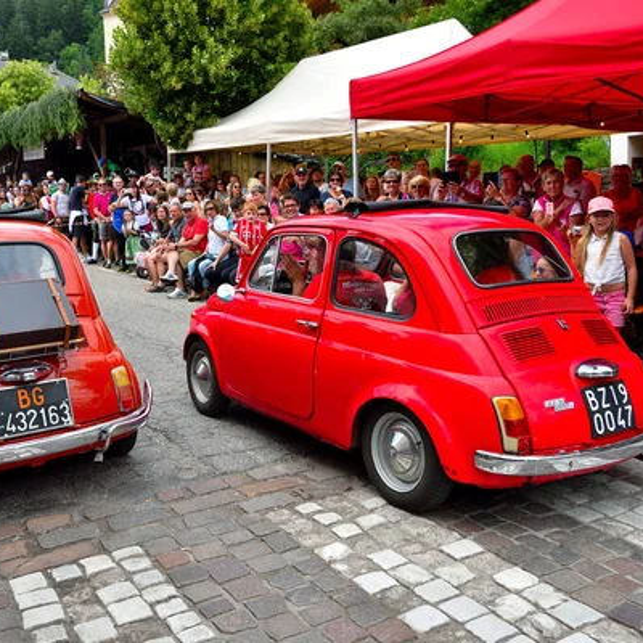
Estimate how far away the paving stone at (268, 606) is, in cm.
351.3
